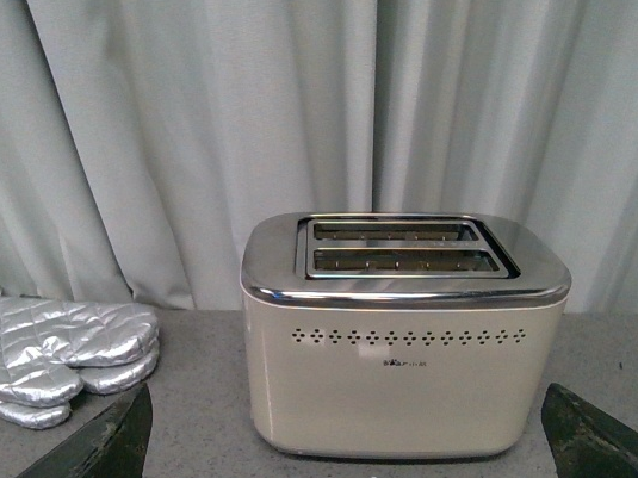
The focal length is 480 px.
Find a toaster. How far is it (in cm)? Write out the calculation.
Position in the image: (406, 345)
Endpoints: (245, 334), (553, 337)
Size in pixels = √((553 − 245)² + (337 − 334)²) = 308 px
True size ≈ 23.1 cm
Distance = focal length × true size / size in pixels = 480 × 23.1 / 308 = 36.0 cm
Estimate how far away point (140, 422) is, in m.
0.093
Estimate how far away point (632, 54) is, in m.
0.481
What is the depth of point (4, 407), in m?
0.462
